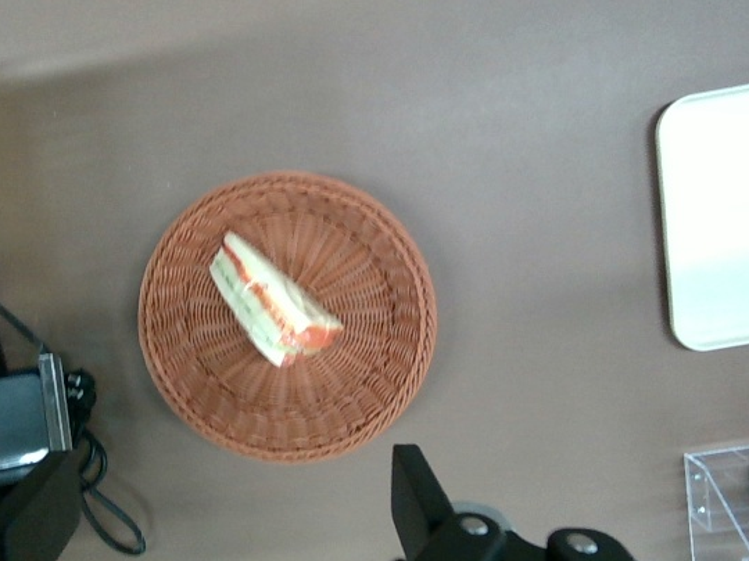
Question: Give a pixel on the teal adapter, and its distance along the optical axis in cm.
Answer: I can't tell, because I don't see any teal adapter.

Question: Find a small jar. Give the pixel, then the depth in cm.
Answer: The camera can't see the small jar from here.

Question: width of the basket @ [189, 374]?
Answer: 29.2 centimeters

